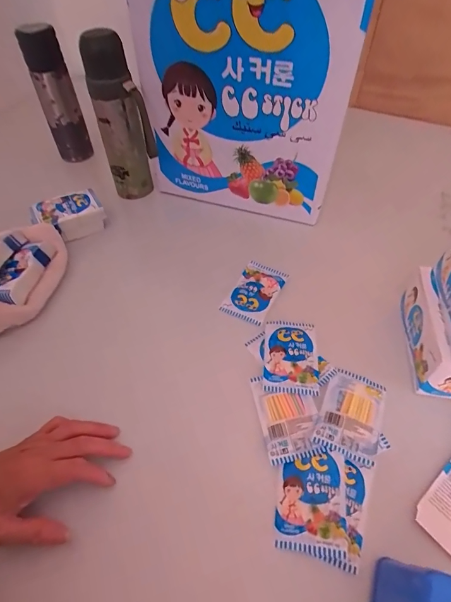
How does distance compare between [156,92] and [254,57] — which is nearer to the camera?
[254,57]

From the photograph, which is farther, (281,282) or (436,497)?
(281,282)

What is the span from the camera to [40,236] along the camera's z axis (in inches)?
20.92

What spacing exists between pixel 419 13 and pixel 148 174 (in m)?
0.645

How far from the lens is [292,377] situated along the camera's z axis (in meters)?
0.428

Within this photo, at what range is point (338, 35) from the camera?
0.412m

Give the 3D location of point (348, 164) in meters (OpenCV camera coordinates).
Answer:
(0.210, -0.233, 0.621)

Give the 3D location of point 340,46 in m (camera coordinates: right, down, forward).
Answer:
(0.133, -0.294, 0.420)

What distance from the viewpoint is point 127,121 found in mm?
555

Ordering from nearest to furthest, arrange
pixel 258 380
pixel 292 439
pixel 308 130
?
pixel 292 439 < pixel 258 380 < pixel 308 130

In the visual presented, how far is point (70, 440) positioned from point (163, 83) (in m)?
0.476

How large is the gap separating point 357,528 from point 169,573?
179 mm

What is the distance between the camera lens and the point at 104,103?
0.534 m

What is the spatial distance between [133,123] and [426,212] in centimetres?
51.7

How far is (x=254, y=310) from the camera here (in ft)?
1.633

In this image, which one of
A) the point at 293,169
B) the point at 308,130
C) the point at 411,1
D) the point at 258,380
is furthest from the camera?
the point at 411,1

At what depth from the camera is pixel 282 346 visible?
1.492 ft

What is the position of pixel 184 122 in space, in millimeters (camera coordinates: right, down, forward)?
(-60, -265, 540)

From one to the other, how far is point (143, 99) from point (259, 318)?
1.148 feet

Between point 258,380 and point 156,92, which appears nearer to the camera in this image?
point 258,380

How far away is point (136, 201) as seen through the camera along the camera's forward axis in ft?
2.178

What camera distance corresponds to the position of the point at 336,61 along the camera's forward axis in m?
0.433

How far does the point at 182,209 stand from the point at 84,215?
0.184m
